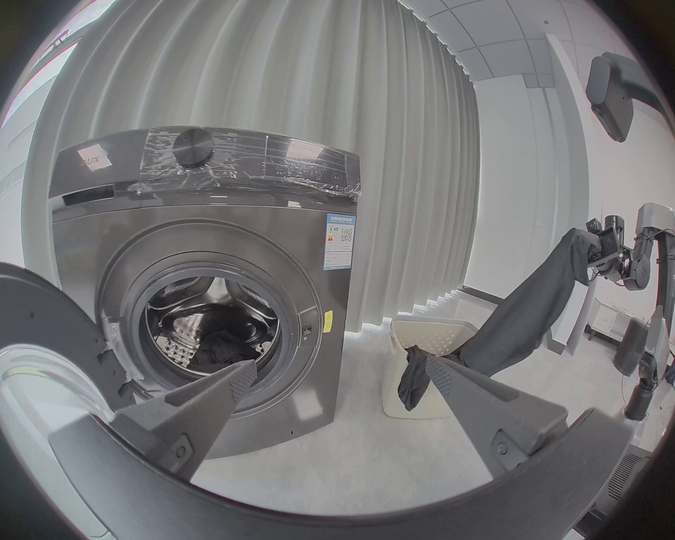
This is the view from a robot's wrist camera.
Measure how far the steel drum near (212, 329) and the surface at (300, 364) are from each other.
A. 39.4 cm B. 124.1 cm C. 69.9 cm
A
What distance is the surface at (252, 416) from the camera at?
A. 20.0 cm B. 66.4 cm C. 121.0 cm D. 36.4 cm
D
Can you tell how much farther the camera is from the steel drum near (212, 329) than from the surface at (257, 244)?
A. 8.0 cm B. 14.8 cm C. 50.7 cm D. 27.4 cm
D
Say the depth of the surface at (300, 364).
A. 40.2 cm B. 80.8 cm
A
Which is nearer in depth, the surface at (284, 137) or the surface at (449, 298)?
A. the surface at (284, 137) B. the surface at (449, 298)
A
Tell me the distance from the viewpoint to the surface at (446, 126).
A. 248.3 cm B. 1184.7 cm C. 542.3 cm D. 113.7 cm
D
